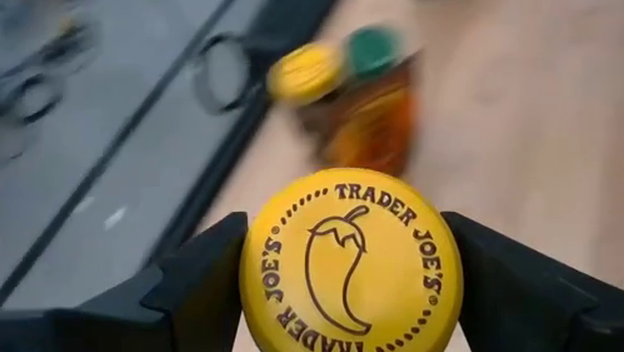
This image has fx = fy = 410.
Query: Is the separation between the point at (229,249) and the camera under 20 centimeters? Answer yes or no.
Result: yes
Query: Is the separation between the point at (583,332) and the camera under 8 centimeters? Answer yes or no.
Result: yes
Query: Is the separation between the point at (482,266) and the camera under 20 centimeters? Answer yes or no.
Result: yes
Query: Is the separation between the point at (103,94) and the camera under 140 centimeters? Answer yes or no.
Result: no
